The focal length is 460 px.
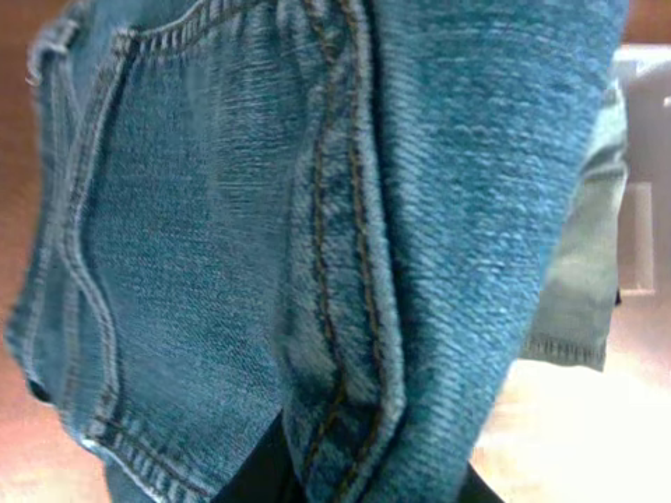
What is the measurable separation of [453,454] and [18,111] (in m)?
0.477

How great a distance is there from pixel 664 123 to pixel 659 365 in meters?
0.188

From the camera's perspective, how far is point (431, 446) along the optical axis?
0.066 m

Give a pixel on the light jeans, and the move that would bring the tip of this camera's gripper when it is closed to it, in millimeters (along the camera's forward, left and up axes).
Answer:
[585, 266], offset (256, -195, 22)

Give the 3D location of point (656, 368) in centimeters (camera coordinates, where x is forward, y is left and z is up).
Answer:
(33.9, -25.2, -9.2)

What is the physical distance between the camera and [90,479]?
0.409 metres

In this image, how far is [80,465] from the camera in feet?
1.340

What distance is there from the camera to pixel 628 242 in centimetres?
35.4

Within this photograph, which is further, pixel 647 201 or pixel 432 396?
pixel 647 201

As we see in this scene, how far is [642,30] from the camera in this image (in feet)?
1.485

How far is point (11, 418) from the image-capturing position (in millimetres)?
404

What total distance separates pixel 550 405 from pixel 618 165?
0.208 m

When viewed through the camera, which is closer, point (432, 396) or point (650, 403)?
point (432, 396)

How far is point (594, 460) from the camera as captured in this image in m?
0.450

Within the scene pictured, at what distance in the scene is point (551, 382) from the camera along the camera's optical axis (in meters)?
0.367

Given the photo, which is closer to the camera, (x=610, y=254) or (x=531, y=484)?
(x=610, y=254)

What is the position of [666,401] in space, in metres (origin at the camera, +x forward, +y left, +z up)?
(0.327, -0.251, -0.114)

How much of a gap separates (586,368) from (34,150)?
50.5cm
